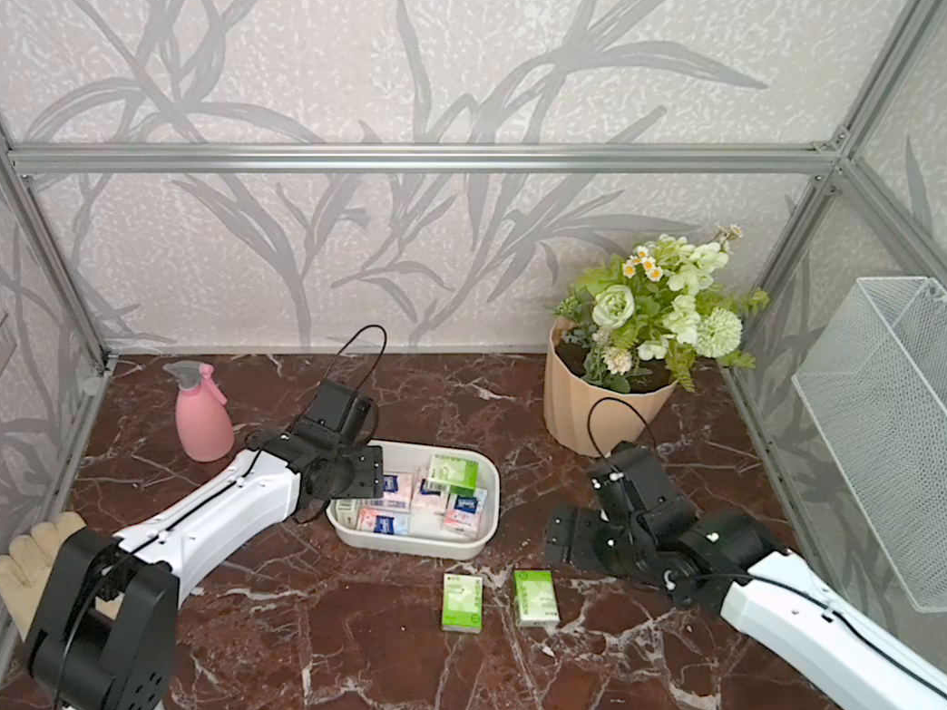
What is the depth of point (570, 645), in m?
0.887
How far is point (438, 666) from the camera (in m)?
0.868
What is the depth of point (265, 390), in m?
1.172
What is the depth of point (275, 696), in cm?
84.6
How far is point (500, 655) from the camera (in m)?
0.877
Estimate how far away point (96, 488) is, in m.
1.044
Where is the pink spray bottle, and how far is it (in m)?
(205, 431), 1.047 m
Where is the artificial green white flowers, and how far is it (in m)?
(632, 310), 0.897 m
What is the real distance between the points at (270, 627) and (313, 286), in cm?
57.2
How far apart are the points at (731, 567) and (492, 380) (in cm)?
69.1
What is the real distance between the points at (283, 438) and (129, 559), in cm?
21.4
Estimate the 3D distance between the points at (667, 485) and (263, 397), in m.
0.733
